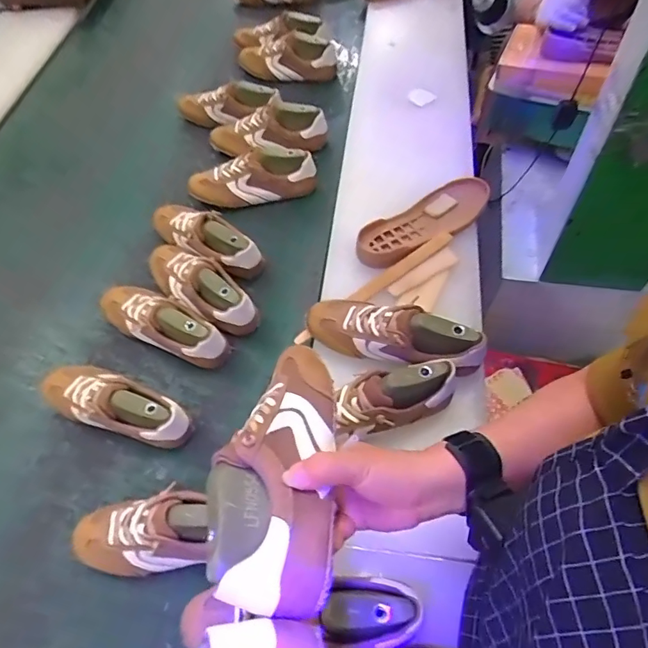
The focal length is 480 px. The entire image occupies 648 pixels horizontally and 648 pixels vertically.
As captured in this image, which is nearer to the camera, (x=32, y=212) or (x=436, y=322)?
(x=436, y=322)

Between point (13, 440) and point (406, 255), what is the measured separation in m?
0.678

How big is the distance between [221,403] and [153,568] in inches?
9.44

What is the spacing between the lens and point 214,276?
762mm

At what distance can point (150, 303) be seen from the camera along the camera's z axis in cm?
76.6

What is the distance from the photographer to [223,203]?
3.154ft

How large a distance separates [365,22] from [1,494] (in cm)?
137.7

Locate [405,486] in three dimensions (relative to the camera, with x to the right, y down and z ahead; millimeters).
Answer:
(63, 127, 370)

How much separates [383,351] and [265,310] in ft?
0.877

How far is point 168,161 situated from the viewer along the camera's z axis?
39.56 inches

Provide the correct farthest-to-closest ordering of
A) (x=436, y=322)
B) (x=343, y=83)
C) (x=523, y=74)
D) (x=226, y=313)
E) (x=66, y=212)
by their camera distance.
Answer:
(x=343, y=83), (x=66, y=212), (x=523, y=74), (x=226, y=313), (x=436, y=322)

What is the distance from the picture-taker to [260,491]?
36.1 centimetres

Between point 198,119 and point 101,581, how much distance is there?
96.9 cm

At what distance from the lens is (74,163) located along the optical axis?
1.035 metres

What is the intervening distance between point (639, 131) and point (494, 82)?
0.440 metres

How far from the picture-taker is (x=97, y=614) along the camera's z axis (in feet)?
1.946

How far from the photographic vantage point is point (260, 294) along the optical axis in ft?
2.760

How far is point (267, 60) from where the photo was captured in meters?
1.204

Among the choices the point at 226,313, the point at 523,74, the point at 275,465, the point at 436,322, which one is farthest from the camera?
the point at 523,74

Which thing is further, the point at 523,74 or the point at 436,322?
the point at 523,74

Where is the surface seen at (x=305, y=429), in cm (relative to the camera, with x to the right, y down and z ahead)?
(-1.5, 8.8, 39.4)

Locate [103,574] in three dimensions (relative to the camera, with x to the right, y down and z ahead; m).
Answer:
(-0.285, 0.323, 0.616)

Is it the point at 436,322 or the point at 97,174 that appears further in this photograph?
the point at 97,174
